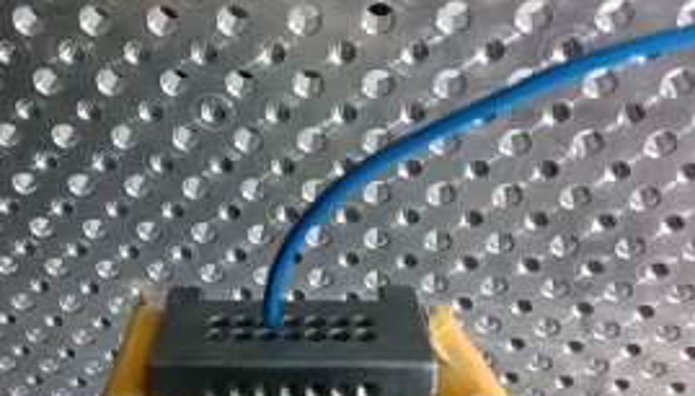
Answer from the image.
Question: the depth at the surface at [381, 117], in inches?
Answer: 9.2 in

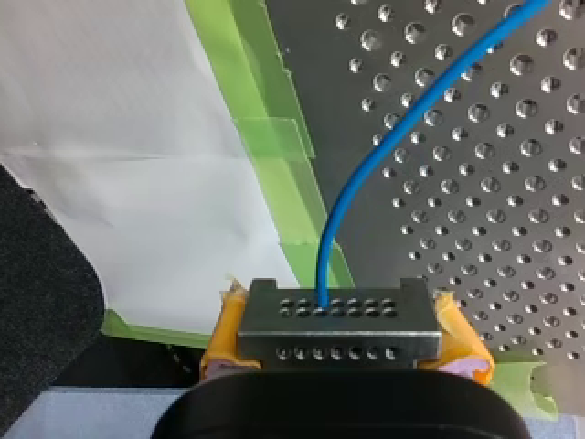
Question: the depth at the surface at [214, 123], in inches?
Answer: 12.4 in

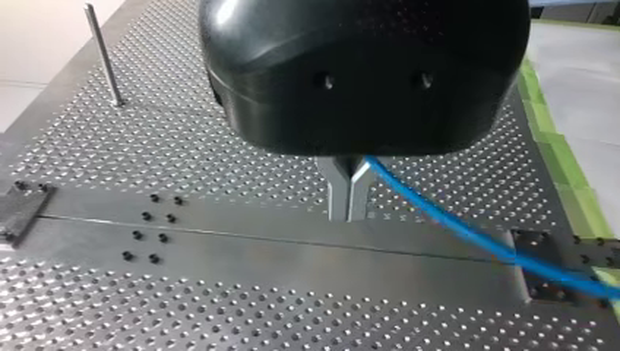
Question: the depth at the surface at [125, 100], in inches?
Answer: 28.1 in

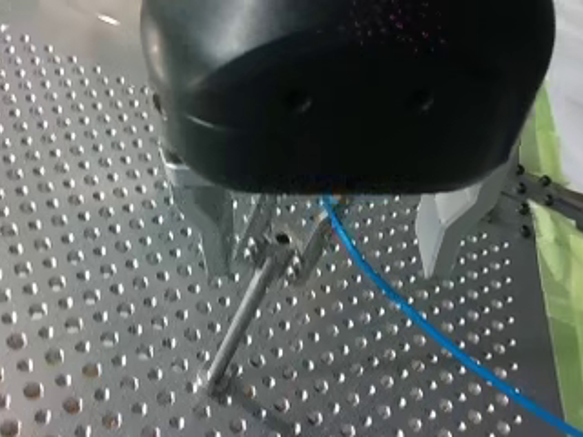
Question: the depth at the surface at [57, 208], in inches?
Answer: 13.4 in

